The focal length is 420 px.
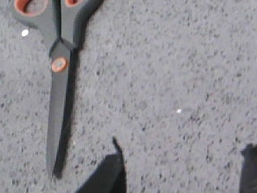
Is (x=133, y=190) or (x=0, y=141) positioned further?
(x=0, y=141)

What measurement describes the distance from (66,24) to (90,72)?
1.96 inches

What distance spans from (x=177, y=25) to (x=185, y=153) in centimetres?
9.8

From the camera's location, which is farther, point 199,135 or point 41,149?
point 41,149

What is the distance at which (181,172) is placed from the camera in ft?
0.743

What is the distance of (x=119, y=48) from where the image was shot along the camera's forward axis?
0.301 m

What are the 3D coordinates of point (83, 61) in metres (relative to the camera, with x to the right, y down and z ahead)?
(-0.032, -0.025, 0.310)

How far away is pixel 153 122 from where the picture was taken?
9.94 inches

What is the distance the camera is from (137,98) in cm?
26.8

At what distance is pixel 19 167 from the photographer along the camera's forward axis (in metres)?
0.279

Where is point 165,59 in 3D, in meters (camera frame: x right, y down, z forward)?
(0.024, -0.024, 0.275)

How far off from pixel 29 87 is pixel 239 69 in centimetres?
15.5

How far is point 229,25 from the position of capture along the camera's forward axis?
267 millimetres

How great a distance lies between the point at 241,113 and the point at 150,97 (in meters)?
0.061

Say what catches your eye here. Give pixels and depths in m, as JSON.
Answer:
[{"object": "scissors", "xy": [61, 55], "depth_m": 0.311}]

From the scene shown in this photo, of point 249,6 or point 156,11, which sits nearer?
point 249,6

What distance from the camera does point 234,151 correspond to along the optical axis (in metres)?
0.219

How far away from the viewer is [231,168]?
215mm
